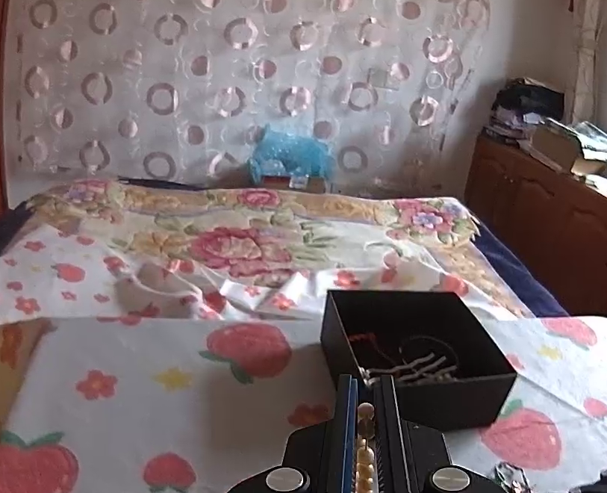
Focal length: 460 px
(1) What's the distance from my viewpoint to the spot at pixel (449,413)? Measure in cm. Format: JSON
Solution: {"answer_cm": 31.5}
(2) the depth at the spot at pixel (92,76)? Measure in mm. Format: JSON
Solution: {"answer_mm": 1843}
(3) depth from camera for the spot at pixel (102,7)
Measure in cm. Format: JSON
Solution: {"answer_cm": 171.8}
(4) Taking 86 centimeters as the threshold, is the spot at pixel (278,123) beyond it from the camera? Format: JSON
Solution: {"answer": true}
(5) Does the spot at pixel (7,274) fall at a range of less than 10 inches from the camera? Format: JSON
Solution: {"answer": false}
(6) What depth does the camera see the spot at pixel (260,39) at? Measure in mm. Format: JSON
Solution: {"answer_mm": 1933}
